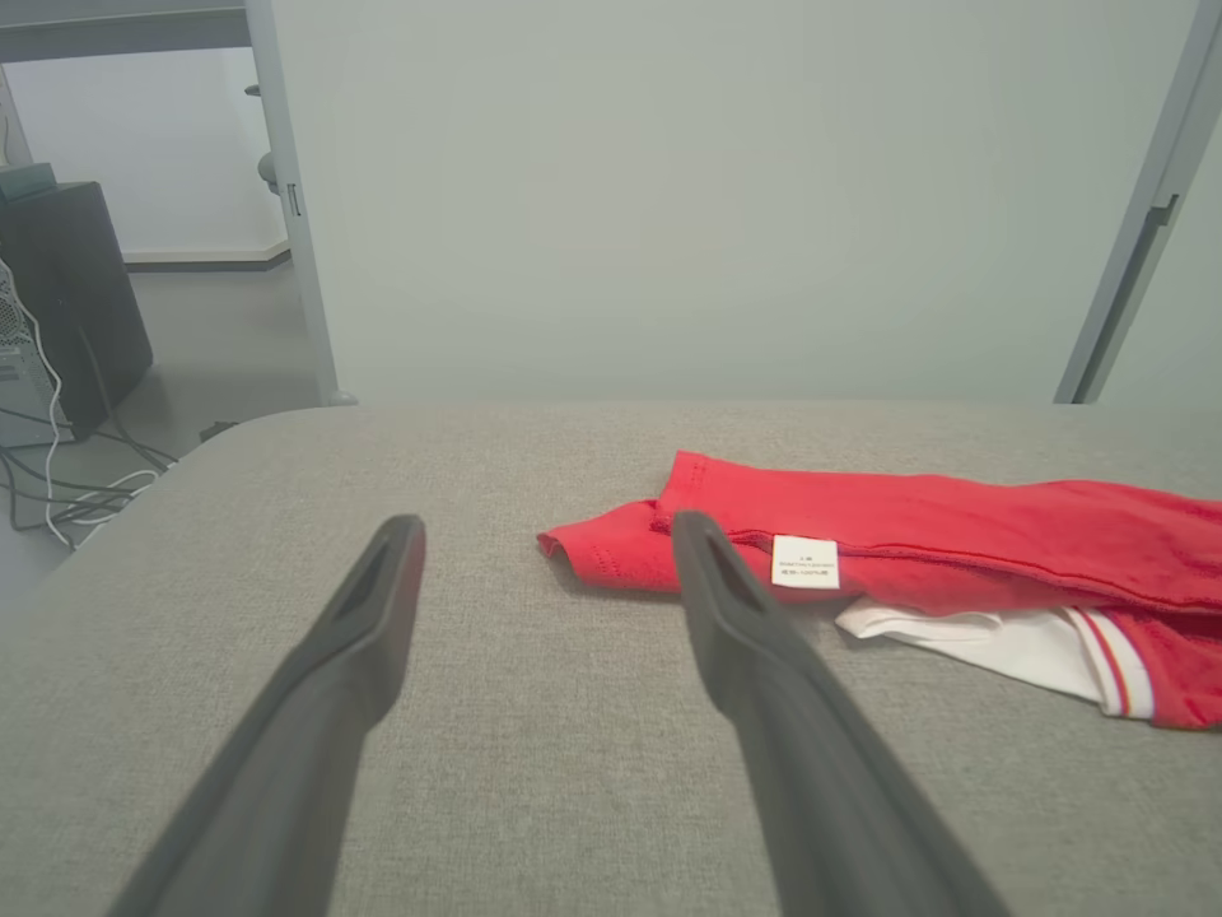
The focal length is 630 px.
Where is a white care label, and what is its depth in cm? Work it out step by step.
Position in the image: (805, 555)
Edges: (773, 561), (838, 563)
Size in pixels = sqrt((838 - 773)^2 + (563 - 561)^2) = 65 px
Actual size: about 2.7 cm
Depth = focal length * actual size / size in pixels = 630 * 2.7 / 65 = 26.2 cm
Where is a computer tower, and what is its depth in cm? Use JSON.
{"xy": [52, 224], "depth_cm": 122.7}
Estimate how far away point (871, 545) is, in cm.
27.4
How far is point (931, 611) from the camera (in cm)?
27.1
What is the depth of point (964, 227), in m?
0.723
